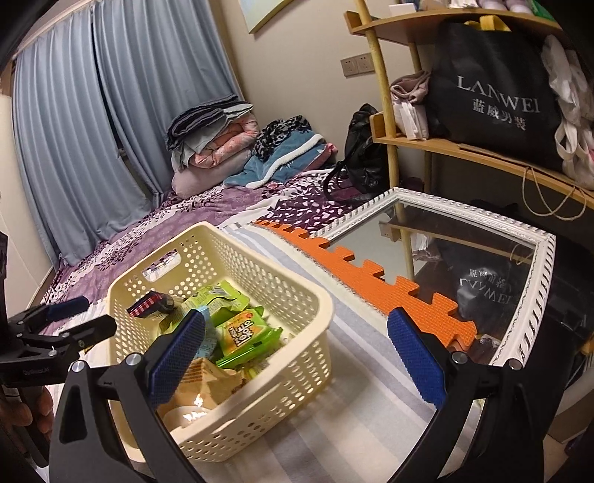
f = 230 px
- How far back from the lens is point (213, 273)? Answer in a sentence.
- Point (213, 273) has a depth from the camera of 37.2 cm.
- How far back from the lens is point (233, 182)? Answer in a sentence.
- Point (233, 182) has a depth from the camera of 117.9 cm.
- How far back from the lens is point (310, 213)? Answer in a sentence.
- Point (310, 213) has a depth from the camera of 72.8 cm.
- How far back from the lens is point (223, 80)? Answer in a sentence.
- Point (223, 80) has a depth from the camera of 134.5 cm.
- How far back from the lens is point (272, 419)? Answer in a sentence.
- Point (272, 419) has a depth from the camera of 15.6 cm.
- How far back from the lens is point (423, 346)? Answer in a sentence.
- Point (423, 346) has a depth from the camera of 7.3 cm.
